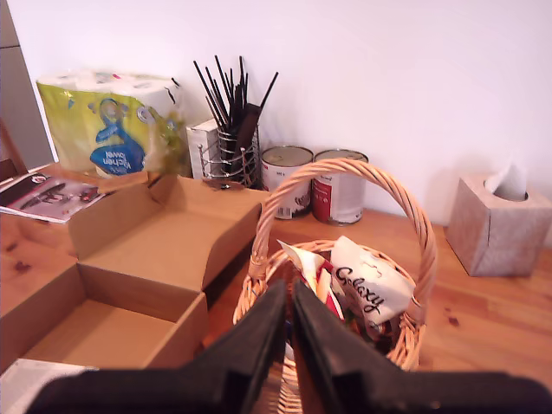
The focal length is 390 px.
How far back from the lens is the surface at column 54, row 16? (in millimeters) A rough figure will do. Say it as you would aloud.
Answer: nine hundred fifty-three millimetres
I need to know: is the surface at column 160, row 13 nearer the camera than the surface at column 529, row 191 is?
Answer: nope
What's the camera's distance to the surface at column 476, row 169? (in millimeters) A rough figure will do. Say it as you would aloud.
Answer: six hundred ninety-three millimetres
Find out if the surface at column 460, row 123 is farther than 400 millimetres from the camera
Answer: yep
